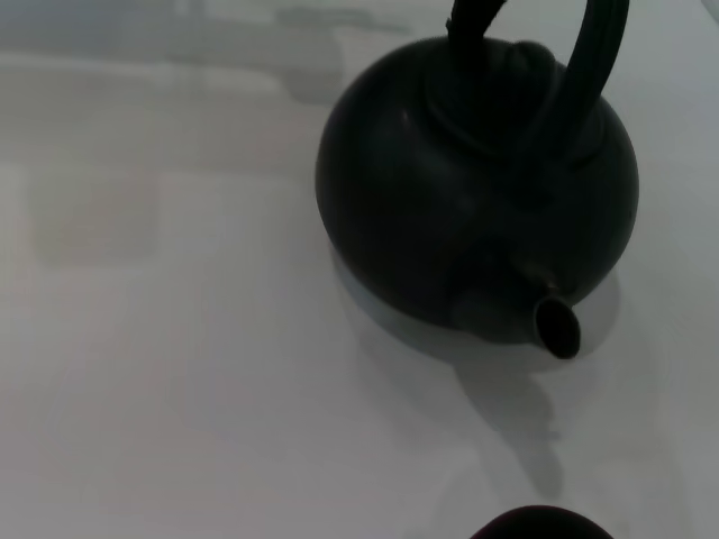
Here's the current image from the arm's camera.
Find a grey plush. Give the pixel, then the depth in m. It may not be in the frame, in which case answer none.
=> none
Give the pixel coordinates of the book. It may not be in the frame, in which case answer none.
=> none
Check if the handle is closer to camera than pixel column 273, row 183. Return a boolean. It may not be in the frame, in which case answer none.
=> True
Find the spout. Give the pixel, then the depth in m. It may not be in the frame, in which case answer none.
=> column 556, row 326, 0.20 m
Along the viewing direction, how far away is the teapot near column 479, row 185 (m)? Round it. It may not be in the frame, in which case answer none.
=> Approximately 0.24 m
